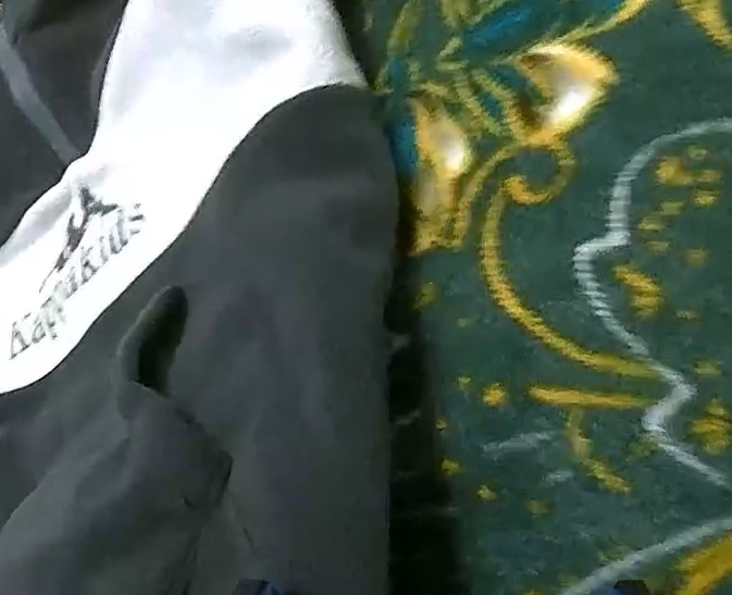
(1) The black-and-white fleece jacket near [180, 284] is how far from the camera in cm? Format: JSON
Solution: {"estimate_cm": 21.2}
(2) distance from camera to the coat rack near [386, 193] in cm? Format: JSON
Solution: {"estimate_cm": null}
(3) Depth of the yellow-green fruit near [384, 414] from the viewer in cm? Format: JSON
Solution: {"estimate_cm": null}
(4) in the picture how much farther away the point at [209, 396] is than the point at [721, 471]
In cm, please. Format: JSON
Solution: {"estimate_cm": 6.2}
